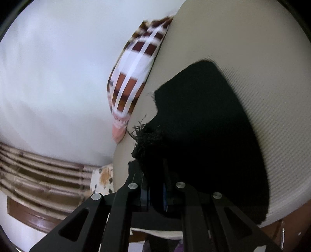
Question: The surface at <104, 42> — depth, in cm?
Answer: It's about 44.1cm away.

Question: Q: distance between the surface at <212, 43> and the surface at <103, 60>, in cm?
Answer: About 56.7cm apart.

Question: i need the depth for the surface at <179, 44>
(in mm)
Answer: Looks like 266mm.

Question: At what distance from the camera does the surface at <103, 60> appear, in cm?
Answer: The camera is 51.9cm from the surface at <103, 60>.

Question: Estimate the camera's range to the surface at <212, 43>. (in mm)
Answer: 164mm or so.

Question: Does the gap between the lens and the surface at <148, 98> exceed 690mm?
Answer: No.

